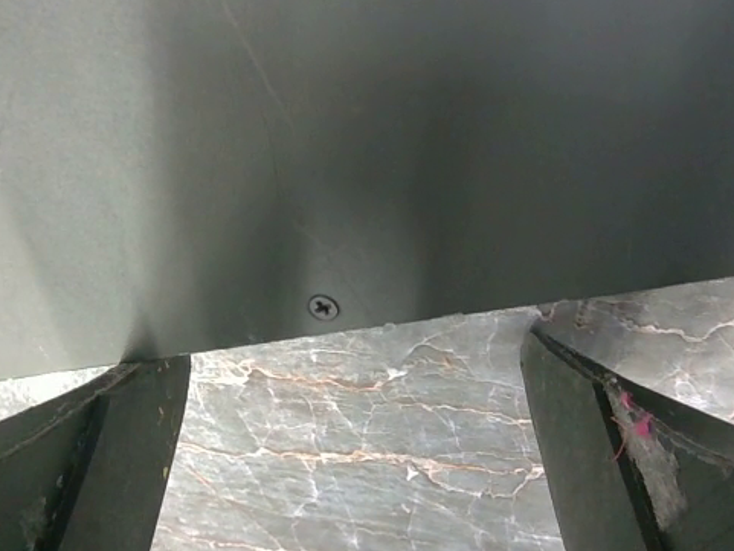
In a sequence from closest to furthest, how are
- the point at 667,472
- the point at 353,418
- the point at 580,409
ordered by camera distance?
1. the point at 667,472
2. the point at 580,409
3. the point at 353,418

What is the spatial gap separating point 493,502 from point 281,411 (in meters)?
0.08

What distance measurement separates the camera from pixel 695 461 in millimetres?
75

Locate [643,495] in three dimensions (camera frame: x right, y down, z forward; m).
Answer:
(0.041, 0.032, 0.088)

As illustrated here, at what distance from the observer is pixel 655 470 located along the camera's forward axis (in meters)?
0.08

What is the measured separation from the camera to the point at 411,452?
19.2 centimetres

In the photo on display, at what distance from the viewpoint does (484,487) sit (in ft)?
0.64

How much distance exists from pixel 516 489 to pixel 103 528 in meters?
0.13

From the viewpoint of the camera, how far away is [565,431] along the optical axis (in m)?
0.12

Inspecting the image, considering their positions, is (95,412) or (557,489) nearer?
(95,412)

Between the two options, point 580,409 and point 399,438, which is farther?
point 399,438

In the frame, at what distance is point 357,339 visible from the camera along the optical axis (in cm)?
16.6

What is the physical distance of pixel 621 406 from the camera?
0.319 feet

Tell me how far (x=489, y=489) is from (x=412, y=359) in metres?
0.06

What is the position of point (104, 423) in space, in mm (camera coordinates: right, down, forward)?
(-44, 25, 100)

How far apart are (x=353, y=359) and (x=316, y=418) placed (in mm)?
33

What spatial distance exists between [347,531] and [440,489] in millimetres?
53

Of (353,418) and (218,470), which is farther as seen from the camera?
(218,470)

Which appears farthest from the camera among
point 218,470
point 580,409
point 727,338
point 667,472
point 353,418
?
point 218,470

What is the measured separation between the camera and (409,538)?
0.735 feet

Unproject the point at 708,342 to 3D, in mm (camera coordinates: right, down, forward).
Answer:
(80, 16, 139)

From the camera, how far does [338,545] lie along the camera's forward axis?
24.1 cm

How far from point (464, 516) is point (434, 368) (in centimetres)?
7.2
